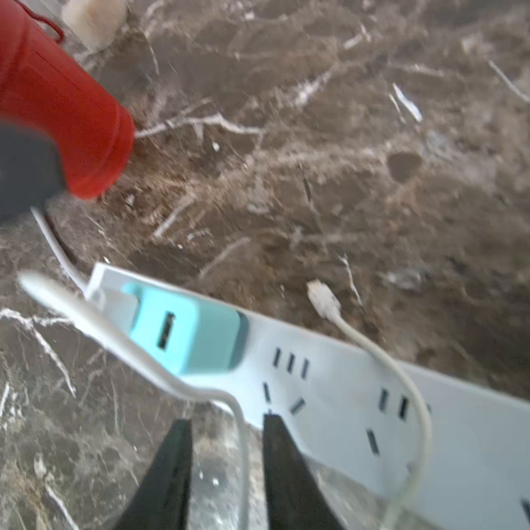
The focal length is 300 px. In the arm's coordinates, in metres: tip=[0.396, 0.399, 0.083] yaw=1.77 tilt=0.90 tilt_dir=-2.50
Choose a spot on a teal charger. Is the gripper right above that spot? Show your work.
Teal charger: at (190, 340)
Going straight down, the gripper lands at: (290, 410)
Gap right in the picture ≈ -0.010 m
Gap up in the picture ≈ 0.026 m
Picture right, in the arm's axes = (cos(yaw), sin(yaw)) = (cos(1.77), sin(1.77)) = (-0.198, 0.980)
Picture up, in the arm's axes = (-sin(yaw), cos(yaw)) = (-0.980, -0.198)
Move = gap right × picture right + gap up × picture up = -0.010 × (-0.198, 0.980) + 0.026 × (-0.980, -0.198) = (-0.024, -0.015) m
New position = tip + move = (0.396, 0.399) + (-0.024, -0.015) = (0.372, 0.384) m
Length of the move = √((-0.024)² + (-0.015)²) = 0.028 m
Lined up (within 0.02 m)? 0.028 ≥ 0.02, so no
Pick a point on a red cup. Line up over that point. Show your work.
Red cup: at (24, 91)
Going straight down, the gripper lands at: (290, 410)
Gap right in the picture ≈ -0.134 m
Gap up in the picture ≈ 0.173 m
Picture right, in the arm's axes = (cos(yaw), sin(yaw)) = (cos(1.77), sin(1.77)) = (-0.198, 0.980)
Picture up, in the arm's axes = (-sin(yaw), cos(yaw)) = (-0.980, -0.198)
Move = gap right × picture right + gap up × picture up = -0.134 × (-0.198, 0.980) + 0.173 × (-0.980, -0.198) = (-0.143, -0.166) m
New position = tip + move = (0.396, 0.399) + (-0.143, -0.166) = (0.253, 0.233) m
Length of the move = √((-0.143)² + (-0.166)²) = 0.219 m
Lined up before moving (within 0.02 m)? 0.219 ≥ 0.02, so no
